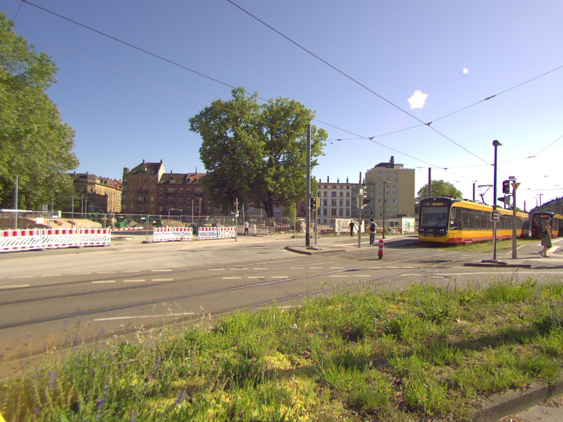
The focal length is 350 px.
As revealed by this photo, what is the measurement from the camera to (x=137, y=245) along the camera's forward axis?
68.3ft

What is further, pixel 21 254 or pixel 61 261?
pixel 21 254

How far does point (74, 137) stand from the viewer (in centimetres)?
4021

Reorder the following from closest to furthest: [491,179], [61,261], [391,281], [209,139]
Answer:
[391,281]
[61,261]
[491,179]
[209,139]

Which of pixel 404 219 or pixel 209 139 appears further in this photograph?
pixel 404 219

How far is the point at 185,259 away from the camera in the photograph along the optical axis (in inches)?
490

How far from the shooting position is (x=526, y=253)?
56.0 feet

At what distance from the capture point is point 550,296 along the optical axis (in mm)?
5793

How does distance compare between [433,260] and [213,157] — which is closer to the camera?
[433,260]

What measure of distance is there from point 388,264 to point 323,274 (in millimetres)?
3501

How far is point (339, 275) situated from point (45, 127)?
103 feet

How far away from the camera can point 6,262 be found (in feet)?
37.5

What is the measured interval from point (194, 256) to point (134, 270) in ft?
12.7

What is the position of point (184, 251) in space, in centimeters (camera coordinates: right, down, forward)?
(-449, 181, 1574)

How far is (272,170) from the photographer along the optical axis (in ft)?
197

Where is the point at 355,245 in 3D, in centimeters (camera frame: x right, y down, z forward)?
(436, 198, 2070)

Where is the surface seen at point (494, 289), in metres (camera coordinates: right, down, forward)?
(3.70, 1.31, 6.23)

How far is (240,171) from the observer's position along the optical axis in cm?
5095

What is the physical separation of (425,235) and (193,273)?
19.7 meters

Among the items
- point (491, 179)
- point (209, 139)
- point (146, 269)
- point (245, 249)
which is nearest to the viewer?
point (146, 269)

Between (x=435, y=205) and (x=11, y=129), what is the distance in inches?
1209

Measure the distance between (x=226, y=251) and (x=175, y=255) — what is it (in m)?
2.80

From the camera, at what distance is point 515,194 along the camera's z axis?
54.7 feet
